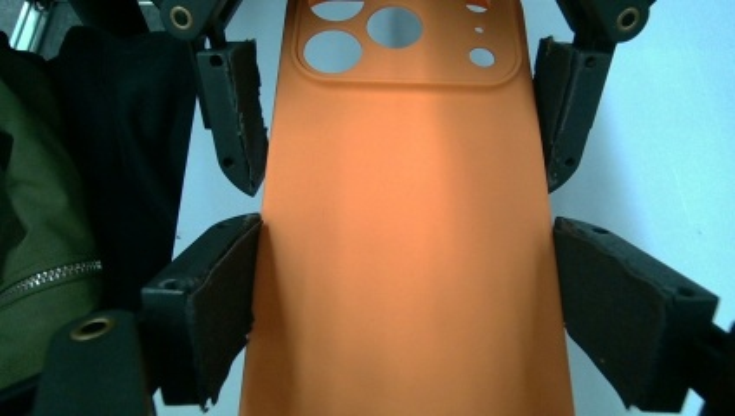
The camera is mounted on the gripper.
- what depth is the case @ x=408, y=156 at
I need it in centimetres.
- I'd estimate 8.8 cm.
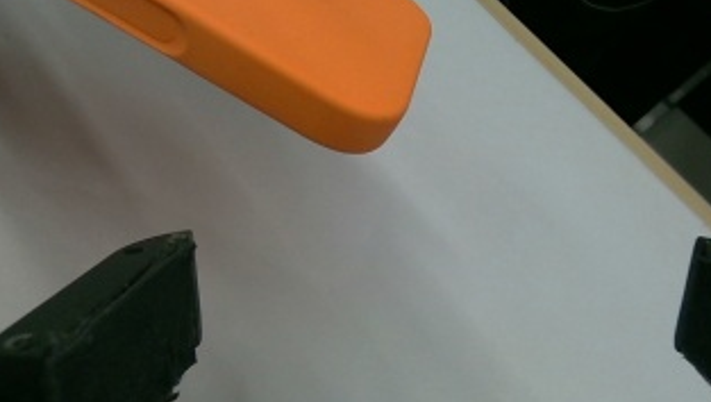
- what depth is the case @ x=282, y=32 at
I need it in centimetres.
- I'd estimate 9.9 cm.
